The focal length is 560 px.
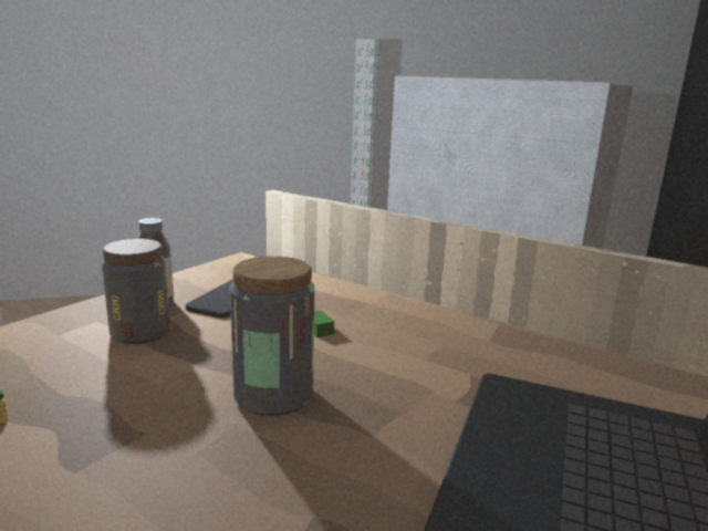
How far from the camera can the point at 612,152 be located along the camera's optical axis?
1.810 m

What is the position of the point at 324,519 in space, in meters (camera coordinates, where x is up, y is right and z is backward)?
(-0.191, -0.022, -0.417)

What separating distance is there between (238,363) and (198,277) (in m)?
0.410

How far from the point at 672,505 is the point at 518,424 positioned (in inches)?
5.37

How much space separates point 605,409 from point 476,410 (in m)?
0.132

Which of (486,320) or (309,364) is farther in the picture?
(486,320)

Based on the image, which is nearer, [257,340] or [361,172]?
[257,340]

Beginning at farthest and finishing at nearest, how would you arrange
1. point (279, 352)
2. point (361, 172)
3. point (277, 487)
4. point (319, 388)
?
point (361, 172) → point (319, 388) → point (279, 352) → point (277, 487)

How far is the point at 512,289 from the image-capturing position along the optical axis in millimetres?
849

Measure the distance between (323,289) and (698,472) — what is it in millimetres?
550

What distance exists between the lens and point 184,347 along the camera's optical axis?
2.203 ft

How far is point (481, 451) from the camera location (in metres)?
0.482

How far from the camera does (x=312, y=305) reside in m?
0.533

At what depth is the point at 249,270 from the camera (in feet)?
1.704

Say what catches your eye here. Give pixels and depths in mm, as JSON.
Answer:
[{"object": "jar", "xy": [272, 334], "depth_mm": 509}, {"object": "block", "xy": [323, 324], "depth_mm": 710}]

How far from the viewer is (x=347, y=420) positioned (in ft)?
1.770

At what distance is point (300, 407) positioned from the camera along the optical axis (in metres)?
0.557

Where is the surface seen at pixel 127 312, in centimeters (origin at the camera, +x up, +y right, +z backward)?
(-5.6, -26.7, -65.6)
